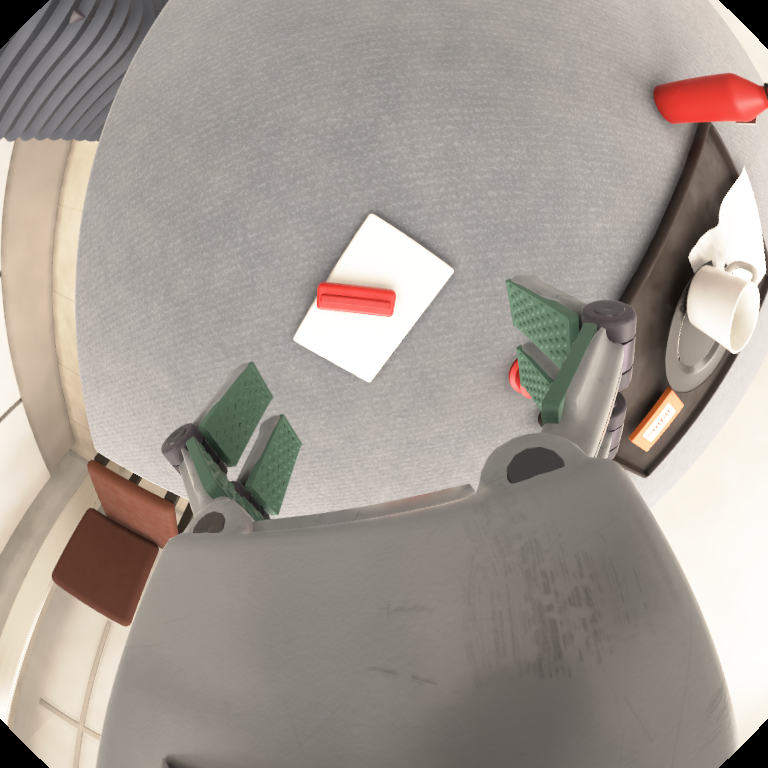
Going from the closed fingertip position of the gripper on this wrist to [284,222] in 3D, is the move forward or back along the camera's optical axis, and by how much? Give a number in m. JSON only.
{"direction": "forward", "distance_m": 0.104}

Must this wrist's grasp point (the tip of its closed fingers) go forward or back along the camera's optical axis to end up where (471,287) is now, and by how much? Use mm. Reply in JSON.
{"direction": "forward", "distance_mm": 140}

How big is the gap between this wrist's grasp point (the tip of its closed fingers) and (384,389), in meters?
0.195

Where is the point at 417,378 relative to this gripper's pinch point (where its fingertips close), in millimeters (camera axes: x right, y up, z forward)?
(32, 1, 189)

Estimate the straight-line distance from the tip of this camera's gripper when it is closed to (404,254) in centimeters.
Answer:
15.9

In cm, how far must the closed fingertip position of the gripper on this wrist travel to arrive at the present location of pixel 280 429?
5.6

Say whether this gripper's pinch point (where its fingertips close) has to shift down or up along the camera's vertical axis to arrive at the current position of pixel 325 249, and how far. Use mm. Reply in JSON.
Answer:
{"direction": "up", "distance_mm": 113}

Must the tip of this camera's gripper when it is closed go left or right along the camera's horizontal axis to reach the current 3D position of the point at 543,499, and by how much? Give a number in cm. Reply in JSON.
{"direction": "right", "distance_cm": 1.6}

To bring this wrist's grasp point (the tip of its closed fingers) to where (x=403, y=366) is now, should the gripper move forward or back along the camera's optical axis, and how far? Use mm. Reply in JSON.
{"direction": "forward", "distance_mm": 181}

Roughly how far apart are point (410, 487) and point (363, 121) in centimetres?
42.6

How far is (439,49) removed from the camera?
0.147 metres

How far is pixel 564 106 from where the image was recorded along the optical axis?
16.8 centimetres

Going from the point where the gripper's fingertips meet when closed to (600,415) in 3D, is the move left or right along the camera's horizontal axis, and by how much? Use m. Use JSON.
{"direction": "right", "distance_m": 0.037}

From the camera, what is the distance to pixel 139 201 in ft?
0.660

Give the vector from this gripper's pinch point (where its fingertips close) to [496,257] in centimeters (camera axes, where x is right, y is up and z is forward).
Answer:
(10.1, 11.2, 12.4)

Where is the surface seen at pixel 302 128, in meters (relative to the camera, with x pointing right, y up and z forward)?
(-0.069, 0.215, 0.189)

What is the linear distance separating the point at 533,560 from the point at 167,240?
34.6 cm

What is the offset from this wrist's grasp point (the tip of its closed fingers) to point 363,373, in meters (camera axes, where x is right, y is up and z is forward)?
(-0.023, 0.006, 0.177)

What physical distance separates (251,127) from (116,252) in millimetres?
200

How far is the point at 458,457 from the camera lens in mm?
380
